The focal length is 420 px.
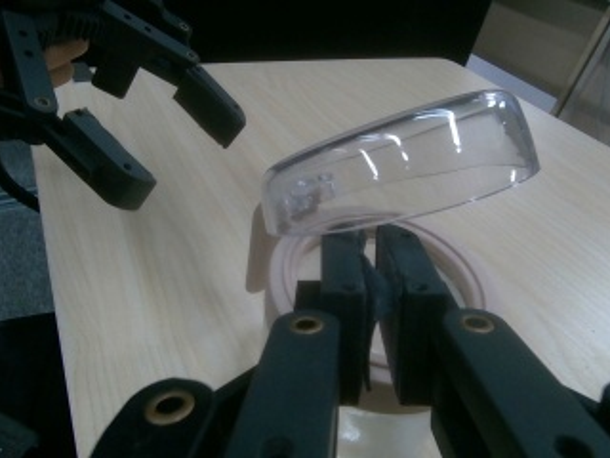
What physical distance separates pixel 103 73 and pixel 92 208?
3.96 inches

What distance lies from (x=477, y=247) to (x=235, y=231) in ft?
0.60

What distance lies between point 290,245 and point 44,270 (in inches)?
45.73

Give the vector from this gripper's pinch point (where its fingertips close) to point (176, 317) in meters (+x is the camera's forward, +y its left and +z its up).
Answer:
(0.119, 0.085, -0.042)

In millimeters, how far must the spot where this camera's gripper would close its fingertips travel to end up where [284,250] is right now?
29

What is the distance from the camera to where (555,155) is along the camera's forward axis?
0.45 m

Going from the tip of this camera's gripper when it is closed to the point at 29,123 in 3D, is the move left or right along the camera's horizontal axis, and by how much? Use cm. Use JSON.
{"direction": "left", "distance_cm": 11.6}

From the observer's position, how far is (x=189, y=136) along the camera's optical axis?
0.38 metres

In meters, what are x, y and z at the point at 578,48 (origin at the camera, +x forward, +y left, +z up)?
(1.432, -0.988, 0.651)

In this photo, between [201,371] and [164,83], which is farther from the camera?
[164,83]

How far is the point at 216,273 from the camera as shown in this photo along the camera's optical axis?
25.9 centimetres

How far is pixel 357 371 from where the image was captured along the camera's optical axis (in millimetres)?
74

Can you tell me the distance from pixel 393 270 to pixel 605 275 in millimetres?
306

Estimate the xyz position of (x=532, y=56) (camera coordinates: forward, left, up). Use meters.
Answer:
(1.566, -0.894, 0.676)

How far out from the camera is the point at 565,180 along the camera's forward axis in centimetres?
41.2

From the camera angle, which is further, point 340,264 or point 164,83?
point 164,83

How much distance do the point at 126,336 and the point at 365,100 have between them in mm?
385

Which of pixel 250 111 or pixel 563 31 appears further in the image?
pixel 563 31

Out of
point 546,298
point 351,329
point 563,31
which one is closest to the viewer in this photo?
point 351,329

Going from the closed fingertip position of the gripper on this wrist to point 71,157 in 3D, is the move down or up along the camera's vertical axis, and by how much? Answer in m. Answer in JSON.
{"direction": "up", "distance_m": 0.034}

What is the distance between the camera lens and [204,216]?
0.30 meters

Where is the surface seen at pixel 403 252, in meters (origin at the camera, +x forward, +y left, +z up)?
(0.088, -0.021, -0.005)

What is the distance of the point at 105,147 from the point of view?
6.41 inches

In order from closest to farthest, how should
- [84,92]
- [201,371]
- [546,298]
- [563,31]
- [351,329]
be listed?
[351,329] → [201,371] → [546,298] → [84,92] → [563,31]

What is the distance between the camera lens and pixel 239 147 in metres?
0.37

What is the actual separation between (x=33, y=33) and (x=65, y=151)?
0.176 ft

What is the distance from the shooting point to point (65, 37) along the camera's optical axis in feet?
0.66
